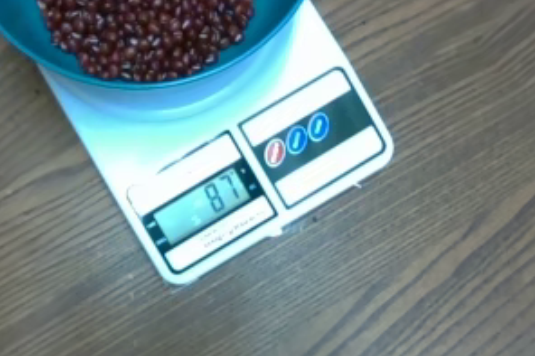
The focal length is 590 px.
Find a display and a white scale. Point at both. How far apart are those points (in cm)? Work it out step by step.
Display: at (221, 196), depth ≈ 33.2 cm
White scale: at (225, 152), depth ≈ 33.1 cm
Gap across the image ≈ 2.4 cm
Depth gap = 33.2 - 33.1 = 0.1 cm
Straight-line distance = √(gap across the image² + depth gap²) = √(2.4² + 0.1²) = 2.4 cm
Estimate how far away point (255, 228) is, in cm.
33.2
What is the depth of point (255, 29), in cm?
31.0
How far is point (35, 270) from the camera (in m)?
0.35
